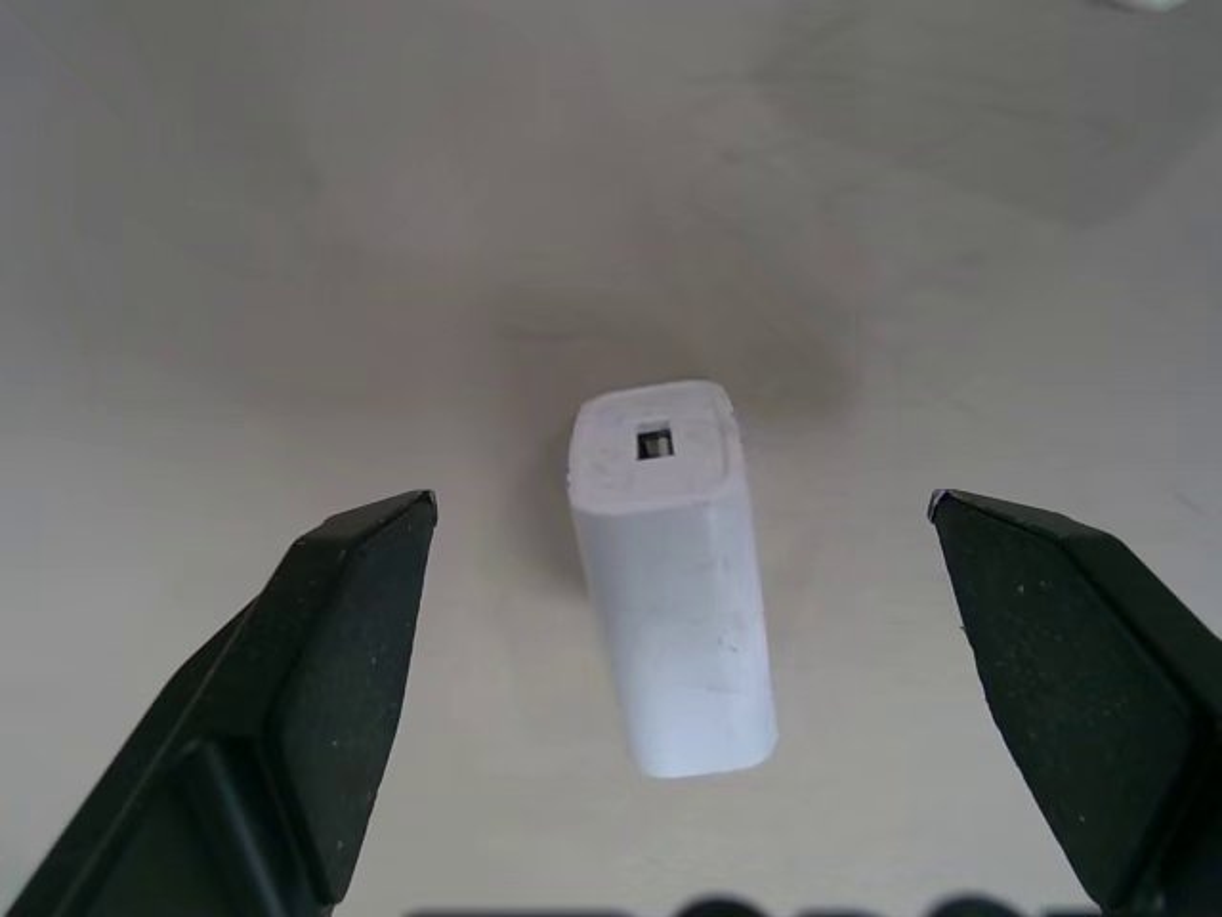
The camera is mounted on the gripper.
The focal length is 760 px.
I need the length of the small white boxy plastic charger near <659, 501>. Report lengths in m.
0.056m
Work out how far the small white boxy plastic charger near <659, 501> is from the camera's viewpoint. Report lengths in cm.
9.1cm
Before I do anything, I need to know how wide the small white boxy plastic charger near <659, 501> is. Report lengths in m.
0.022m
